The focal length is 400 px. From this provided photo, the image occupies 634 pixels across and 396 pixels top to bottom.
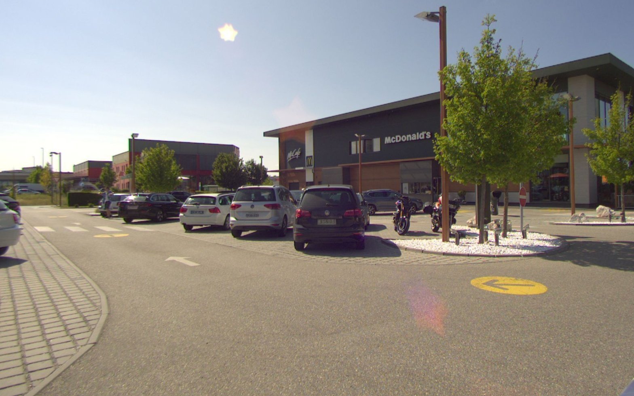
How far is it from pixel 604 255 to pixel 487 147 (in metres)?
3.11

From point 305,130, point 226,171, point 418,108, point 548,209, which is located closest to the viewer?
point 548,209

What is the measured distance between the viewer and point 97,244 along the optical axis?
1127 centimetres

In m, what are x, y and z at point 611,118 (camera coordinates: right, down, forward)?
(11.33, -2.96, 15.10)

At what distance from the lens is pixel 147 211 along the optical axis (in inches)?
776

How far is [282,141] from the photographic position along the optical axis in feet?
180

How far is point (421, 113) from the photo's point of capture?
36.8 metres

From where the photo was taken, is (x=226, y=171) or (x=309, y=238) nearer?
(x=309, y=238)

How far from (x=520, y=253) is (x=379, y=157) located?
3336 centimetres

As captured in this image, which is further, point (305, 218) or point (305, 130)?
point (305, 130)

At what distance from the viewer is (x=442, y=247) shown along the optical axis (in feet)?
30.4

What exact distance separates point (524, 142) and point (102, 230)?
14786 mm

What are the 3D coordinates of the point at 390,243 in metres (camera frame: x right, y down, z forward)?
(1.91, 1.11, 10.33)

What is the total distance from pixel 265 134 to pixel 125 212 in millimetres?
36680

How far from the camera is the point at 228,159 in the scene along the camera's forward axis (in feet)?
186

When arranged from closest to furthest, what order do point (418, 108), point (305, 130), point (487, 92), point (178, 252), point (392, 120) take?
point (487, 92) → point (178, 252) → point (418, 108) → point (392, 120) → point (305, 130)

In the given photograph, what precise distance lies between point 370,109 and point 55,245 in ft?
106

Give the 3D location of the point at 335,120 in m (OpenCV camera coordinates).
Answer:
(2.06, -8.20, 43.83)

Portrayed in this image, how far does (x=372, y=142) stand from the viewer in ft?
143

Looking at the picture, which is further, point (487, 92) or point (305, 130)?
point (305, 130)

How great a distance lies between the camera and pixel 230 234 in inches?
549

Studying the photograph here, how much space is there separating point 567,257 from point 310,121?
40.7m

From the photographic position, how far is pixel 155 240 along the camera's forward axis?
12.0 m
